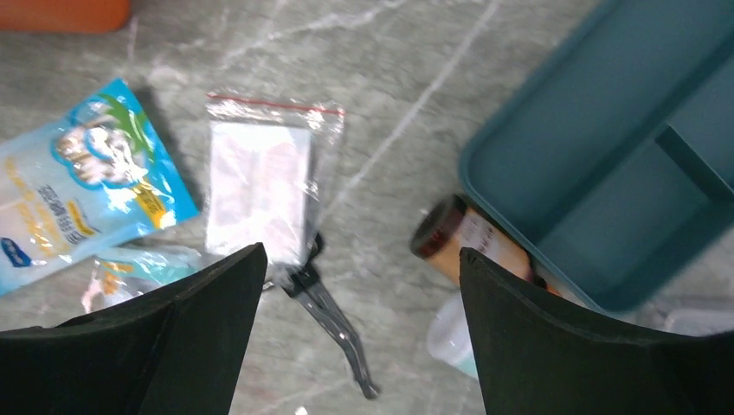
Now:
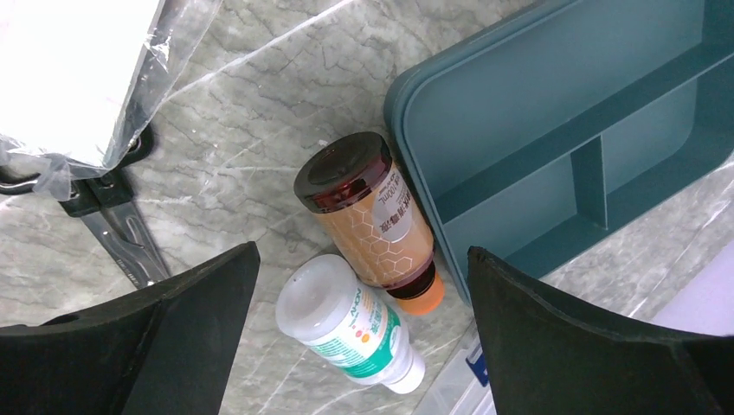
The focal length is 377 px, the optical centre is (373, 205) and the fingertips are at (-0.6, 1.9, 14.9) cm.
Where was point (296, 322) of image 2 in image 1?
[438, 345]
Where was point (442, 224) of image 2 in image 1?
[533, 243]
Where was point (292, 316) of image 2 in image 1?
[436, 342]
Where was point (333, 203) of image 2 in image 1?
[434, 251]
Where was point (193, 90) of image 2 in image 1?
[336, 205]
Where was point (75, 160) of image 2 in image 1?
[287, 263]
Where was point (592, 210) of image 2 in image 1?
[719, 190]
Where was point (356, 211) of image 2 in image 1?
[450, 252]
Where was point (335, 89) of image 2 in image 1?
[420, 174]
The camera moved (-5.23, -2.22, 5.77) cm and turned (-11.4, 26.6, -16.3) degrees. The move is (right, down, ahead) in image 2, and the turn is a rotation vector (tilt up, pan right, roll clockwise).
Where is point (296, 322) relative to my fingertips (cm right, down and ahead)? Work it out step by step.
Same point in image 1: (438, 345)
Lens distortion: small
Without the rotation = (438, 345) rotated by (11.4, -26.6, 16.3) degrees = (230, 256)
Parallax in x = 230 - 296 = -66 px
Pixels from centre = 230 - 373 = -143 px
Depth = (focal length × move right - pixels from centre × move ahead) / parallax = (377 × (-5.23) - (-143) × 5.77) / (-66) = (-1971.71 - (-825.11)) / (-66) = -1146.6 / (-66) = 17.4 cm
Right of the camera = (x - centre x) × depth / focal length = (296 - 373) × 17.4 / 377 = -3.6 cm
Down from the camera = (y - centre y) × depth / focal length = (322 - 205) × 17.4 / 377 = 5.4 cm
From the fingertips = (right, down, depth) - fingertips = (-3.6, 5.4, 17.4) - (-0.6, 1.9, 14.9) = (-3.0, 3.5, 2.5) cm
Between the fingers? no
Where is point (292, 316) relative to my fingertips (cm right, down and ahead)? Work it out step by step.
Same point in image 1: (436, 342)
Lens distortion: small
Without the rotation = (436, 342) rotated by (11.4, -26.6, 16.3) degrees = (229, 253)
Parallax in x = 229 - 292 = -63 px
Pixels from centre = 229 - 373 = -144 px
Depth = (focal length × move right - pixels from centre × move ahead) / parallax = (377 × (-5.23) - (-144) × 5.77) / (-63) = (-1971.71 - (-830.88)) / (-63) = -1140.83 / (-63) = 18.1 cm
Right of the camera = (x - centre x) × depth / focal length = (292 - 373) × 18.1 / 377 = -3.9 cm
Down from the camera = (y - centre y) × depth / focal length = (316 - 205) × 18.1 / 377 = 5.3 cm
From the fingertips = (right, down, depth) - fingertips = (-3.9, 5.3, 18.1) - (-0.6, 1.9, 14.9) = (-3.3, 3.4, 3.2) cm
Between the fingers? no
